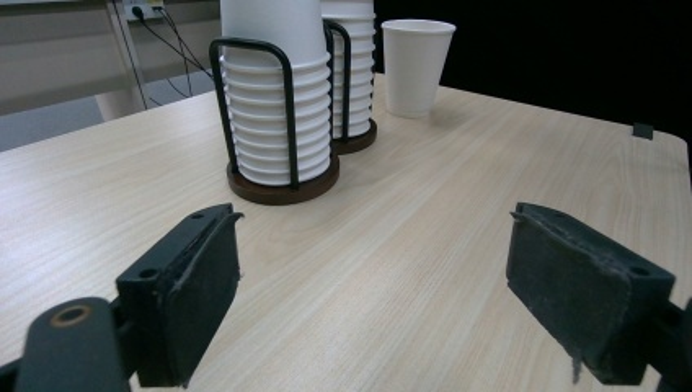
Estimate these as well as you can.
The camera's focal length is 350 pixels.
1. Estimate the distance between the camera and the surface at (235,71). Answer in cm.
25.2
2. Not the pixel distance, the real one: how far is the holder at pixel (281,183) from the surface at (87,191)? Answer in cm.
17.7
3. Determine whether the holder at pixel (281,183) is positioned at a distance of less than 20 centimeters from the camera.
no
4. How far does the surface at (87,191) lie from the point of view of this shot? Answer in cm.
31.1
